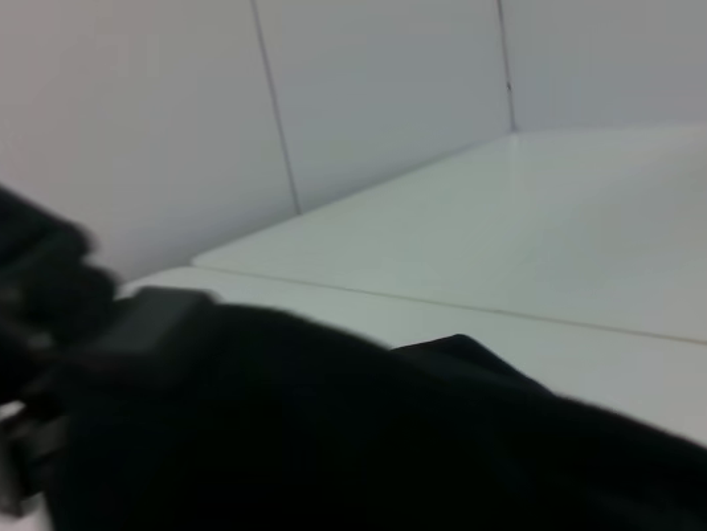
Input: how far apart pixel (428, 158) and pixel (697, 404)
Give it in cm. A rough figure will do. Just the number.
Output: 79
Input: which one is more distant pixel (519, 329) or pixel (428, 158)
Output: pixel (428, 158)
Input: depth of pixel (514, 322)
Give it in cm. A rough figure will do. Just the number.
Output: 52
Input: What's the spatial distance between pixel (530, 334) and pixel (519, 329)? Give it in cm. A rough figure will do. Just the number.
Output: 1
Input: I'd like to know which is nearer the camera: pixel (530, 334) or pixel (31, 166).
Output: pixel (530, 334)
